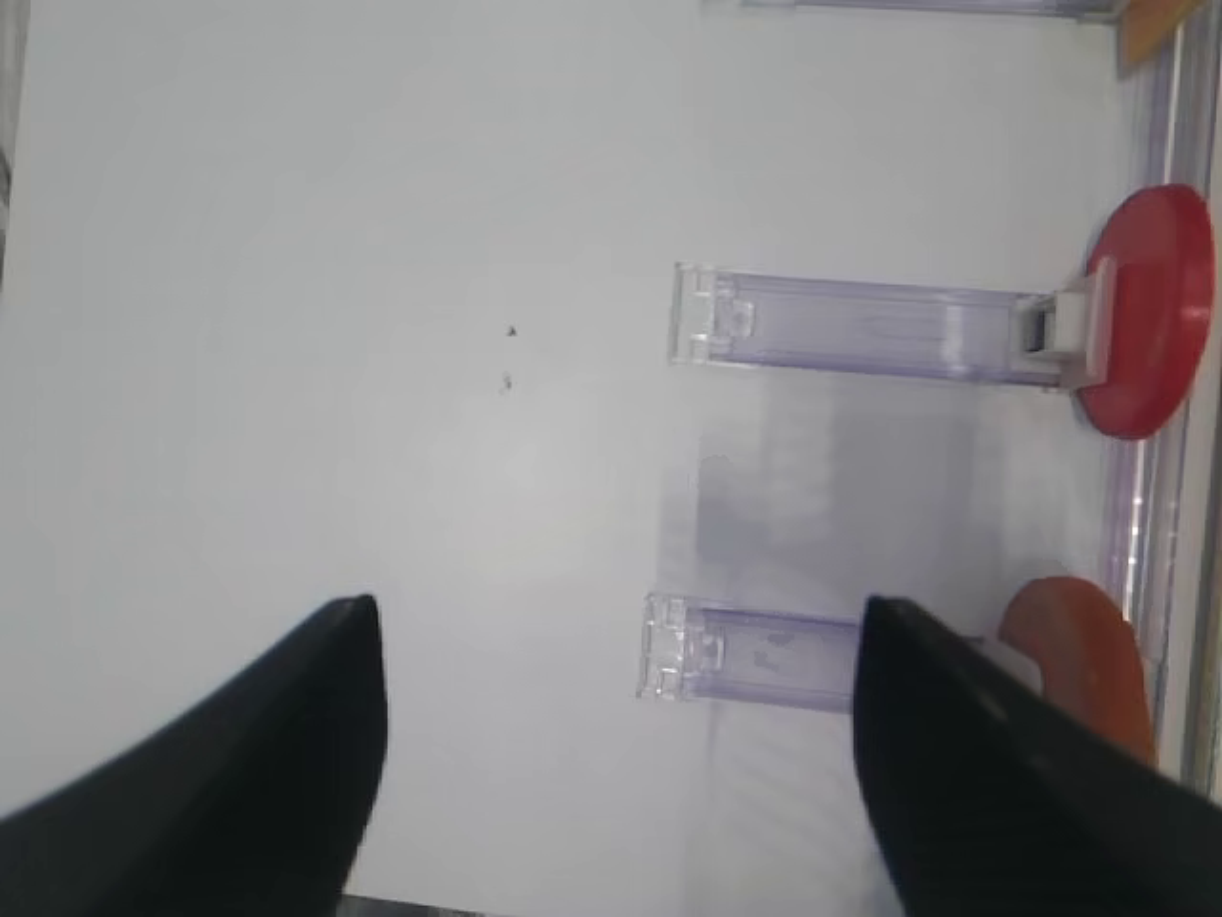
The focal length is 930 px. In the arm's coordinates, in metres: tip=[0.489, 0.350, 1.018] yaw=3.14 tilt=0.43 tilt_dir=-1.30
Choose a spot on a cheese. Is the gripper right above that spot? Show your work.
Cheese: pixel (1152, 31)
Spot straight below the gripper: (685, 510)
Gap right in the picture ≈ 0.162 m
Gap up in the picture ≈ 0.165 m
Picture right, in the arm's axes = (cos(yaw), sin(yaw)) = (cos(3.14), sin(3.14)) = (-1.000, 0.002)
Picture up, in the arm's axes = (-sin(yaw), cos(yaw)) = (-0.002, -1.000)
Move = gap right * picture right + gap up * picture up = 0.162 * (-1.000, 0.002) + 0.165 * (-0.002, -1.000) = (-0.162, -0.165) m
Goal = tip + move = (0.489, 0.350) + (-0.162, -0.165) = (0.327, 0.185) m
Distance to move = sqrt((-0.162)^2 + (-0.165)^2) = 0.231 m
Lined up (within 0.02 m)? 0.231 >= 0.02, so no
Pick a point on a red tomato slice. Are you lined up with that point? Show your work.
Red tomato slice: pixel (1152, 304)
Spot straight below the gripper: (685, 510)
Gap right in the picture ≈ 0.141 m
Gap up in the picture ≈ 0.066 m
Picture right, in the arm's axes = (cos(yaw), sin(yaw)) = (cos(3.14), sin(3.14)) = (-1.000, 0.002)
Picture up, in the arm's axes = (-sin(yaw), cos(yaw)) = (-0.002, -1.000)
Move = gap right * picture right + gap up * picture up = 0.141 * (-1.000, 0.002) + 0.066 * (-0.002, -1.000) = (-0.141, -0.066) m
Goal = tip + move = (0.489, 0.350) + (-0.141, -0.066) = (0.348, 0.284) m
Distance to move = sqrt((-0.141)^2 + (-0.066)^2) = 0.156 m
Lined up (within 0.02 m)? 0.156 >= 0.02, so no
